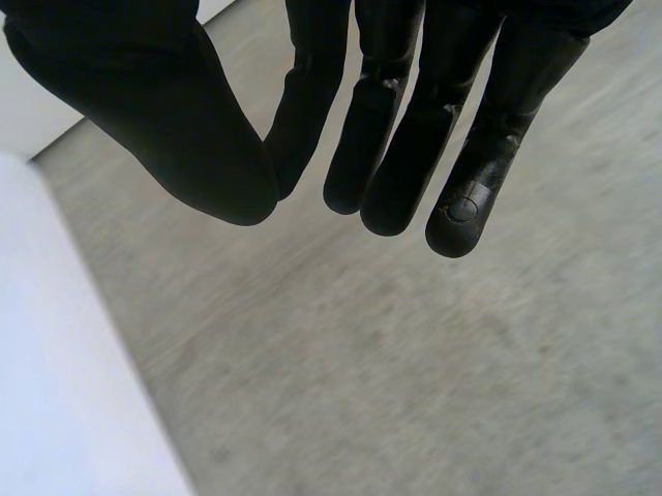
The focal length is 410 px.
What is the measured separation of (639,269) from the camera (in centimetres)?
61.4

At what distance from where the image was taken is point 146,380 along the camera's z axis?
74.2 centimetres

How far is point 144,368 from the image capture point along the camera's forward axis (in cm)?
74.8

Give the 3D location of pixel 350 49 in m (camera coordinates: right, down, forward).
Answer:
(0.046, -0.395, 0.820)

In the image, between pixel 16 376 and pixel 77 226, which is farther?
pixel 77 226

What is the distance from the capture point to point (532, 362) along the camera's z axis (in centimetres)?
61.5

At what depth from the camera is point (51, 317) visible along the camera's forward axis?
655 millimetres

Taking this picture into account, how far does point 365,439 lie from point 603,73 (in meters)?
0.737

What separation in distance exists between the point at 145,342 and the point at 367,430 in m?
0.436

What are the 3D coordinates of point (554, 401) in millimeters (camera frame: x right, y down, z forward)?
(336, 232, 596)

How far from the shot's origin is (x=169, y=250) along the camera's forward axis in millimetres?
798

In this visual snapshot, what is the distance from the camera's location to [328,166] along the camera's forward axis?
2.523 ft

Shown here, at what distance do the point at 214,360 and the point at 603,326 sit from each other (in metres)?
0.631

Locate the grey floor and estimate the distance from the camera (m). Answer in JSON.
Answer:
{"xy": [434, 393], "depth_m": 0.634}

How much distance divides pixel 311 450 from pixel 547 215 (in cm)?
54.0

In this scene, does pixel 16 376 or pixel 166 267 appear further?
pixel 166 267

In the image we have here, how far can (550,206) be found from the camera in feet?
2.181

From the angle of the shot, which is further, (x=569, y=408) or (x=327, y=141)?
(x=327, y=141)
